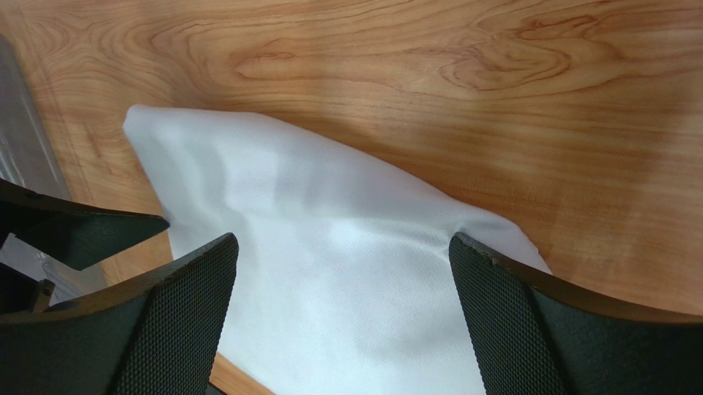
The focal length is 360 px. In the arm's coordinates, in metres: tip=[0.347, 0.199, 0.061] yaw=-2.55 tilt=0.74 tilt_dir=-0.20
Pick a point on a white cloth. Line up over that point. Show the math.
White cloth: pixel (345, 324)
Where the gripper would land: (369, 219)
Offset right in the image ~ -0.015 m
Offset up in the image ~ -0.068 m
Image right, in the arm's axes = (cos(yaw), sin(yaw)) = (cos(-2.55), sin(-2.55)) = (-0.830, -0.558)
Image up, in the arm's axes = (-sin(yaw), cos(yaw)) = (0.558, -0.830)
Move = offset right * image right + offset up * image up = -0.015 * (-0.830, -0.558) + (-0.068) * (0.558, -0.830) = (-0.025, 0.065) m
Target = tip + move = (0.347, 0.199) + (-0.025, 0.065) = (0.322, 0.264) m
Distance to move = sqrt((-0.025)**2 + 0.065**2) = 0.070 m
Already lined up (within 0.02 m)? 0.070 >= 0.02, so no
